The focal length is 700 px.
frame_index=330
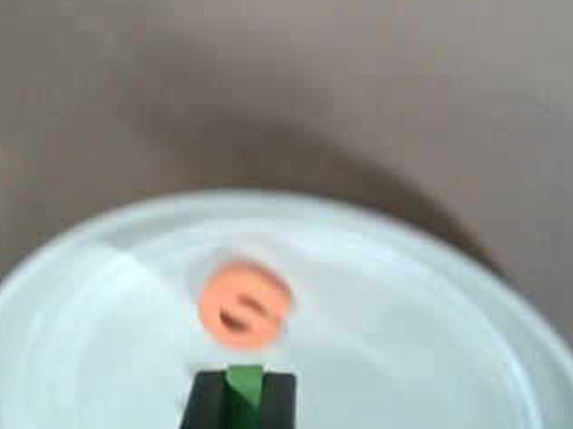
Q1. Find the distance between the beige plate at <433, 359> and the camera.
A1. In camera coordinates, the beige plate at <433, 359> has a depth of 0.206 m.

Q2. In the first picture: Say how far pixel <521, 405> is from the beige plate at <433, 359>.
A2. Between pixel <521, 405> and the beige plate at <433, 359>, the distance is 0.028 m.

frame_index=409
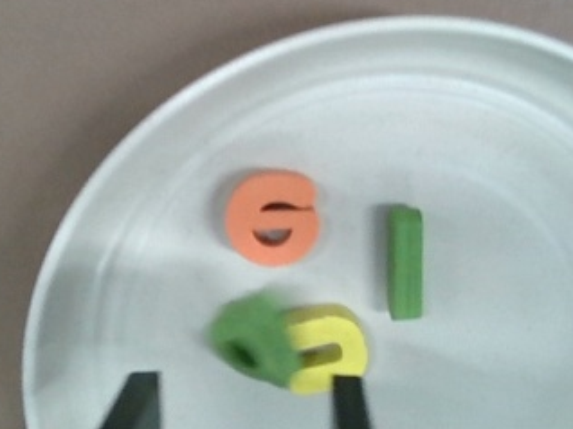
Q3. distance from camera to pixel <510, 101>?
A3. From where the picture was taken, pixel <510, 101> is about 0.181 m away.

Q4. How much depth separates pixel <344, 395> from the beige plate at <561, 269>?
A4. Depth-wise, the beige plate at <561, 269> exceeds pixel <344, 395> by 0.055 m.

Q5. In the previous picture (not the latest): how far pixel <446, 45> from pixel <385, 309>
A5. A straight line from pixel <446, 45> to pixel <385, 309> would be 0.076 m long.

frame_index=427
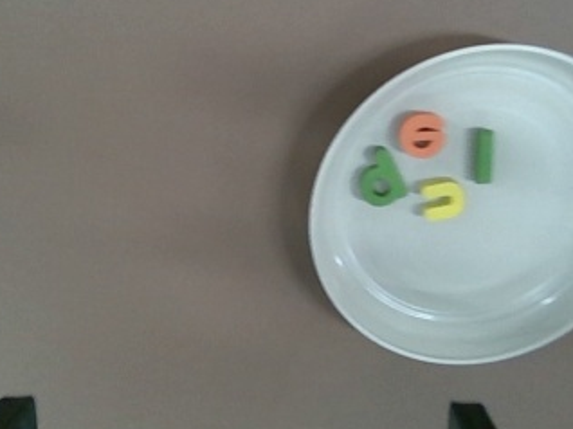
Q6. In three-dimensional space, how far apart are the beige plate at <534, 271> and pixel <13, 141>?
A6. Measured in 3D, the distance from the beige plate at <534, 271> to pixel <13, 141> is 0.316 m.

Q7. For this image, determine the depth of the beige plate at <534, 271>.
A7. The beige plate at <534, 271> lies at roughly 0.431 m from the camera.

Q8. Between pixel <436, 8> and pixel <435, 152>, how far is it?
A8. Pixel <435, 152> and pixel <436, 8> are 0.079 m apart.

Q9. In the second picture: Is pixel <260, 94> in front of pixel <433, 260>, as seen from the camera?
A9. yep

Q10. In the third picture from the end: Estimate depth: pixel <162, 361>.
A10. The z-distance from the camera to pixel <162, 361> is 0.220 m.

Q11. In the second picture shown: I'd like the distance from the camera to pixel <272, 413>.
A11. Seen from the camera, pixel <272, 413> lies at a depth of 0.212 m.

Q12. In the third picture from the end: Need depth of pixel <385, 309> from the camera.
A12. Pixel <385, 309> appears at a camera distance of 0.201 m.

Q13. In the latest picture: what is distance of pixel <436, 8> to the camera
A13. Pixel <436, 8> appears at a camera distance of 0.365 m.

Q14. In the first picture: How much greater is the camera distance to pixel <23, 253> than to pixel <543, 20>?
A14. Pixel <23, 253> is farther from the camera than pixel <543, 20> by 0.050 m.

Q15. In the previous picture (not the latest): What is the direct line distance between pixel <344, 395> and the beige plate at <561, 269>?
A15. Pixel <344, 395> and the beige plate at <561, 269> are 0.090 m apart.

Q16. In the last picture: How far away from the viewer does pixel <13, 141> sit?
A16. The photo places pixel <13, 141> at a depth of 0.382 m.

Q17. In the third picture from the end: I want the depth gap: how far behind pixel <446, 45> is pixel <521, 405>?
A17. Subtracting the depth of pixel <446, 45> from that of pixel <521, 405> gives 0.031 m.

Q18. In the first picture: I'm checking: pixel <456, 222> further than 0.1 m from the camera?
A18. yep

